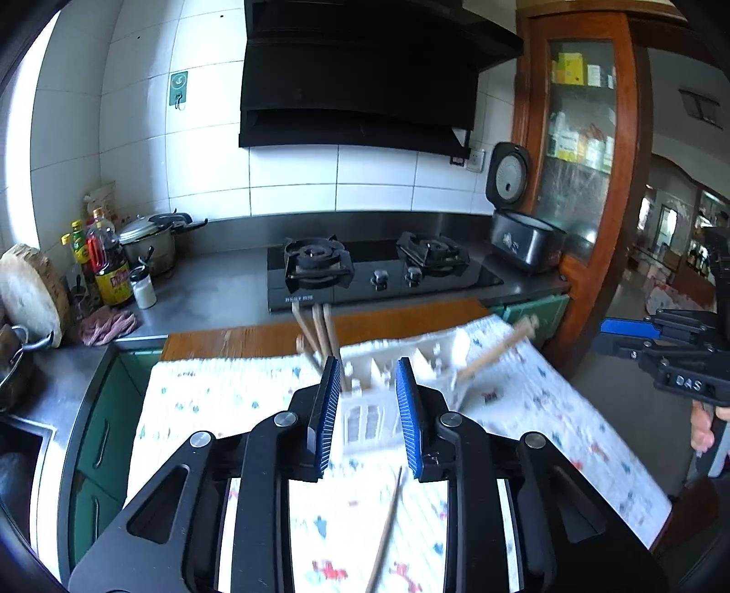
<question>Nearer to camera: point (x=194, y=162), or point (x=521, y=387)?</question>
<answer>point (x=521, y=387)</answer>
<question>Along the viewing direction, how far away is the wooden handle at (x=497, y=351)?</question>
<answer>approximately 26.5 cm</answer>
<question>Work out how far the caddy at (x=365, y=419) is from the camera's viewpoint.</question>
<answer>approximately 29.5 cm</answer>
